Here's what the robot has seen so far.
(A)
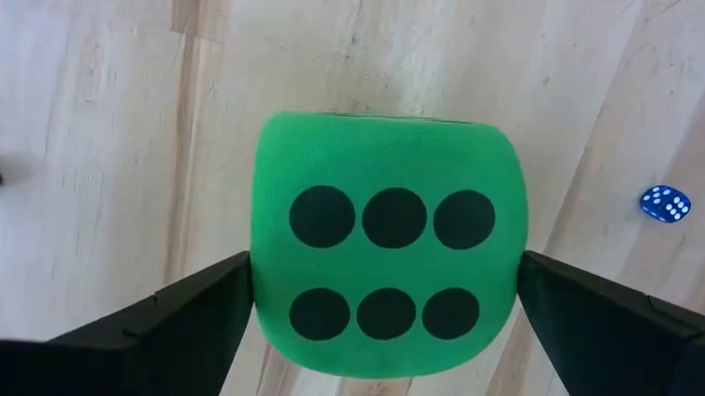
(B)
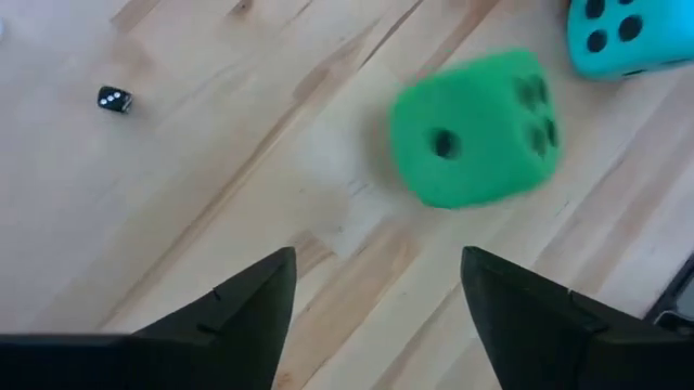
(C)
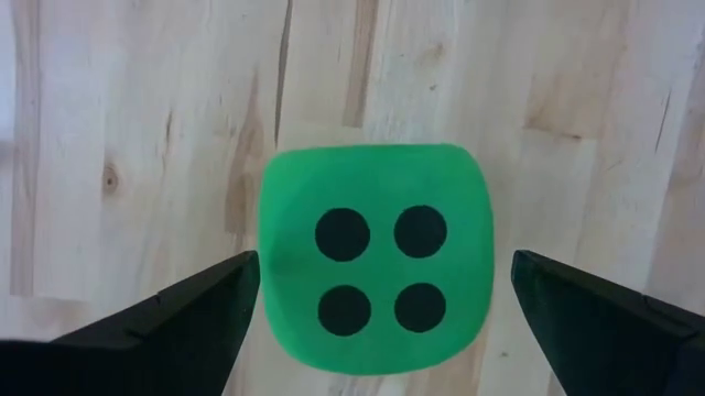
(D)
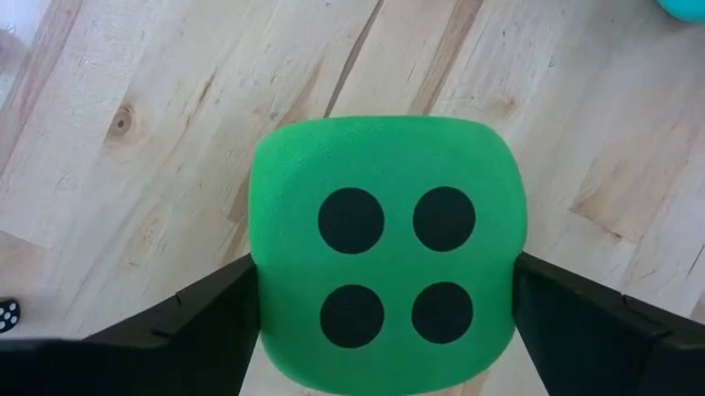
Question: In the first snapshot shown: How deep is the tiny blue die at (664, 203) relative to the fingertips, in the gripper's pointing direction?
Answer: about 7 cm

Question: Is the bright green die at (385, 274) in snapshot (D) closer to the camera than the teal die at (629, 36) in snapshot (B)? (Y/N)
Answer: Y

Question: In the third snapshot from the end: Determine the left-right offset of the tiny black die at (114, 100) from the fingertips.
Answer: left 15 cm

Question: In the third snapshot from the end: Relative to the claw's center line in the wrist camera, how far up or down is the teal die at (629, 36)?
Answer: up 8 cm

